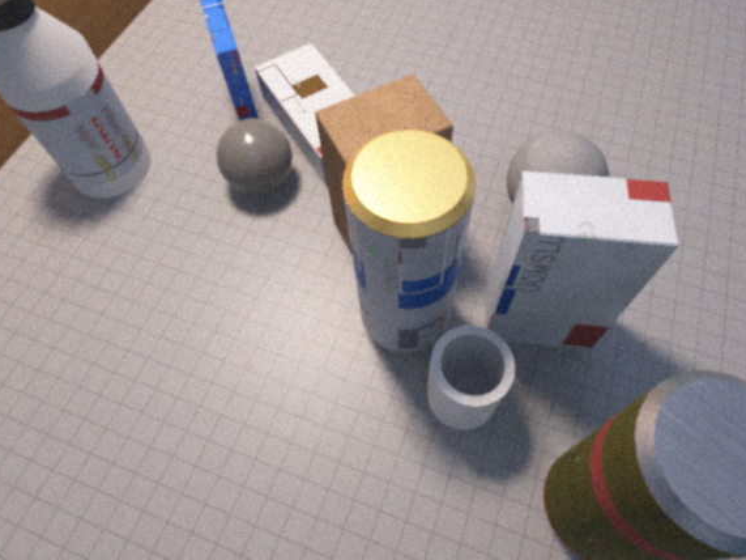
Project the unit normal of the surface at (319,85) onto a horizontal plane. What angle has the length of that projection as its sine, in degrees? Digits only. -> 0
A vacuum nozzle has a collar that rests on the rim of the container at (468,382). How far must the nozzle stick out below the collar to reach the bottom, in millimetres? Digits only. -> 49
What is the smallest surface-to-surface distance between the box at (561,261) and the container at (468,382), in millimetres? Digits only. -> 15
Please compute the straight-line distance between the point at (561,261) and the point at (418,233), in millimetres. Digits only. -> 70
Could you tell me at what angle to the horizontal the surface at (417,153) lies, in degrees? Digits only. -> 0
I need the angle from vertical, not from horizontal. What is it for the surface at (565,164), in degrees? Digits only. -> 69
